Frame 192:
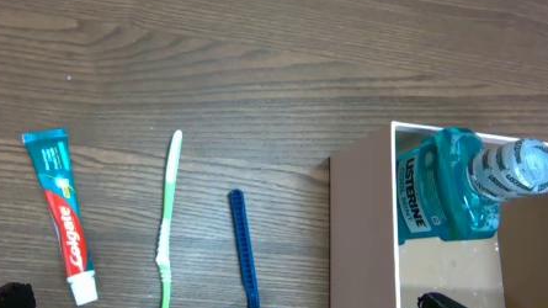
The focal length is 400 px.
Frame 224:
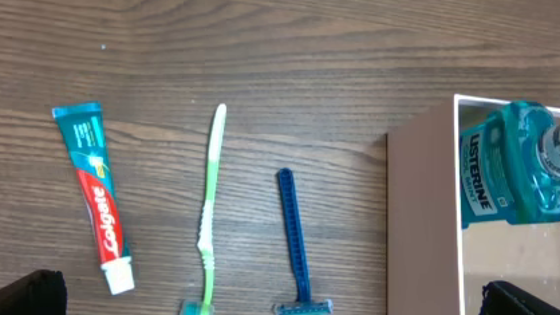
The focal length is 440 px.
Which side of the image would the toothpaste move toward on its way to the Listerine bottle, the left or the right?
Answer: right
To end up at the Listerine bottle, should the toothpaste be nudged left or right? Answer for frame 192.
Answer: right
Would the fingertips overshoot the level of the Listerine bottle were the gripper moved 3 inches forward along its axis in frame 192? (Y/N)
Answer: N
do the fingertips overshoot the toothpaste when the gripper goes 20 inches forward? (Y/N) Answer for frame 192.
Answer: Y
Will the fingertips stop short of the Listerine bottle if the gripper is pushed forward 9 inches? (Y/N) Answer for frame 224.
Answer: N
